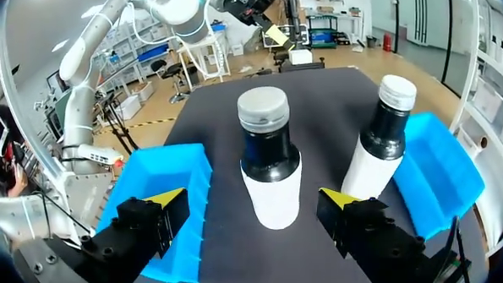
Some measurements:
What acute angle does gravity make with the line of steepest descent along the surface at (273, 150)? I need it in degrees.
3
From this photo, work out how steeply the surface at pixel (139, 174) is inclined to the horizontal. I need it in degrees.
88
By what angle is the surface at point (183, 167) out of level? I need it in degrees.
79
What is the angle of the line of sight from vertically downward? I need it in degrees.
48
